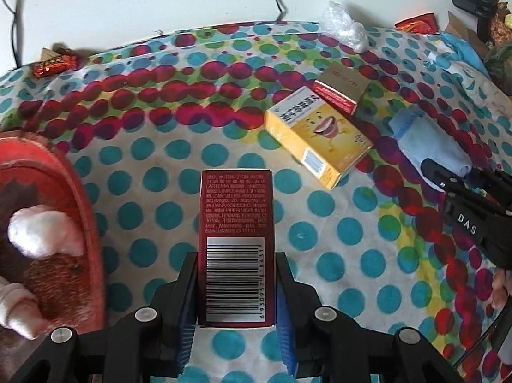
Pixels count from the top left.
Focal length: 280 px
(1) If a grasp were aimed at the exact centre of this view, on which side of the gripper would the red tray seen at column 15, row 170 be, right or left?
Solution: left
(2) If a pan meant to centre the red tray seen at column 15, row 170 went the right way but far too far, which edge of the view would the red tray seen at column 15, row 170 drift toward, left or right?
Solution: right
